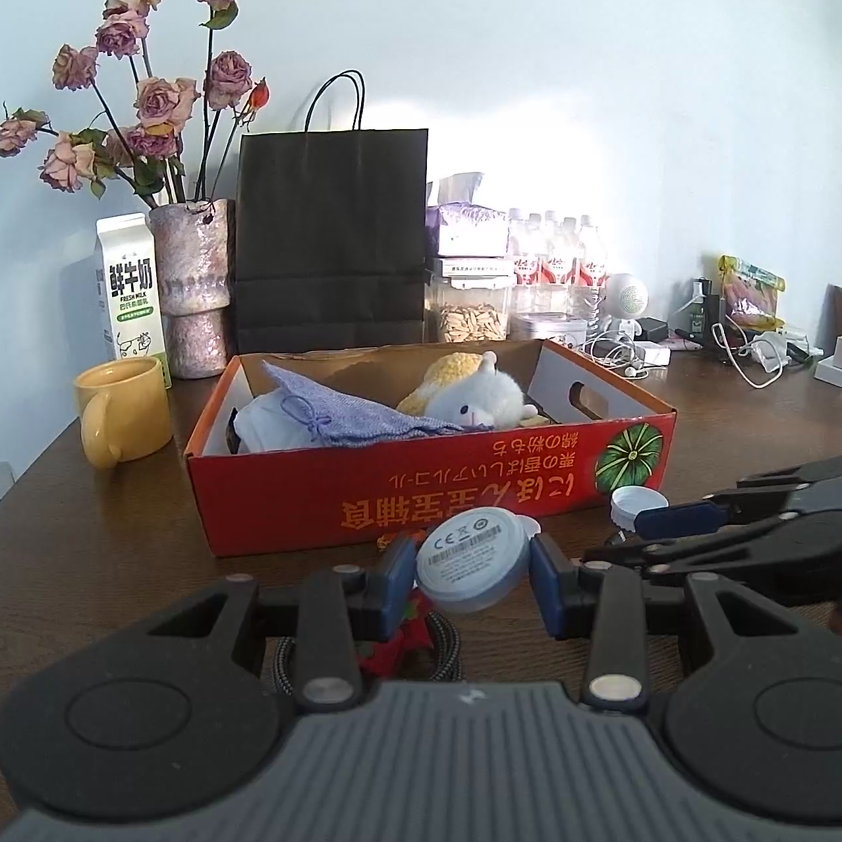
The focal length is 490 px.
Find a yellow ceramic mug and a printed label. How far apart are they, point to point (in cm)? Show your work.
Yellow ceramic mug: pixel (121, 414), depth ~ 35.3 cm
Printed label: pixel (470, 557), depth ~ 13.1 cm
Offset in the image plane ~ 31.2 cm
Depth offset = 35.3 - 13.1 = 22.2 cm
Straight-line distance = sqrt(offset in the image plane**2 + depth offset**2) = sqrt(31.2**2 + 22.2**2) = 38.3 cm
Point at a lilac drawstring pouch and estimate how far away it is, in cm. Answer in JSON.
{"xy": [338, 414], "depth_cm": 27.8}
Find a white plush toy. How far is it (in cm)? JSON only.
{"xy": [476, 396], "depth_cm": 33.3}
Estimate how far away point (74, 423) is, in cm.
44.3
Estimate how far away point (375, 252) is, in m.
0.605
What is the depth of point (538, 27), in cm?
61.8
